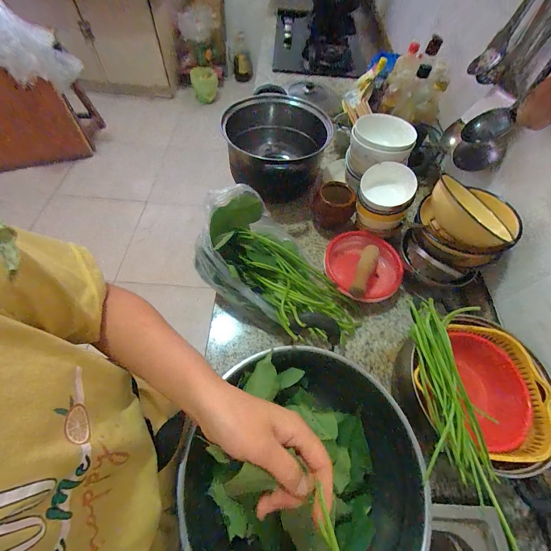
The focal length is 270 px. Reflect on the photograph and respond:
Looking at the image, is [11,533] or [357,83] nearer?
[11,533]

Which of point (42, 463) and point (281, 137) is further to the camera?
point (281, 137)

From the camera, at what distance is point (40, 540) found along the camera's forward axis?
171 mm

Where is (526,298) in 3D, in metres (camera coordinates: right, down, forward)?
(0.472, 0.044, 0.507)

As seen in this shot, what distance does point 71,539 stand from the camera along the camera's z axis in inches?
7.74

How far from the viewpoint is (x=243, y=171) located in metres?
0.718

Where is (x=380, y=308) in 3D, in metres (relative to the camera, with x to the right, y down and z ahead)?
(0.244, 0.076, 0.623)

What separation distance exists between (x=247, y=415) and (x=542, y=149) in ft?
2.159

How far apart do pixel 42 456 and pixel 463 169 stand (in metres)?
0.818

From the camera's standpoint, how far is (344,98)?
1.011 m

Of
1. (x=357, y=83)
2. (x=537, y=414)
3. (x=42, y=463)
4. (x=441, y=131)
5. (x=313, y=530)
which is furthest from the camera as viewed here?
(x=357, y=83)

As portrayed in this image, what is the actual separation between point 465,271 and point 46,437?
67.4 cm

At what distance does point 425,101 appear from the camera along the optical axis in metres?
0.749

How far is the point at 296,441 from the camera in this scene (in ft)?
0.743

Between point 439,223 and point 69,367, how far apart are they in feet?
2.055

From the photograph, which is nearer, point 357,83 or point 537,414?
point 537,414

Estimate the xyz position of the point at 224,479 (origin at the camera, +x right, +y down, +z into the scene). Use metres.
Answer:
(-0.078, 0.311, 0.410)

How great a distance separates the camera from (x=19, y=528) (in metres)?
0.160

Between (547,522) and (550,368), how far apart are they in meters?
0.233

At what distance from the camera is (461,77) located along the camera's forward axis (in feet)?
2.186

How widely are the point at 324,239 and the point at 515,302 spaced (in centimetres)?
41.5

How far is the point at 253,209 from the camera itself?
59.7 centimetres

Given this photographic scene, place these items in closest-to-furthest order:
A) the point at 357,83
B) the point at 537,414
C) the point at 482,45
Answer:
the point at 537,414, the point at 482,45, the point at 357,83
